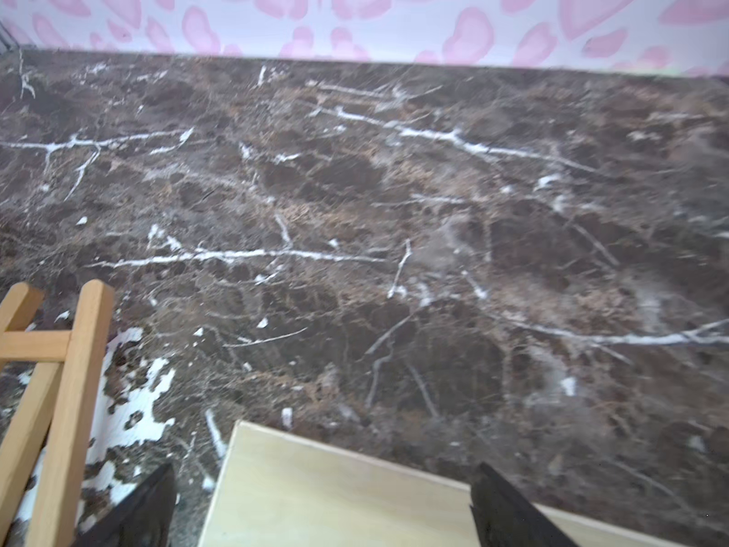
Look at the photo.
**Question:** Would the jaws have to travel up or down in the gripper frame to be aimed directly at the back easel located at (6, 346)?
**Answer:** Go down.

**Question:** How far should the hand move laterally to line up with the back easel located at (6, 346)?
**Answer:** My estimate is 24 cm left.

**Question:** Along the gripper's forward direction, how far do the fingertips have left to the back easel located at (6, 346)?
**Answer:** 12 cm more.

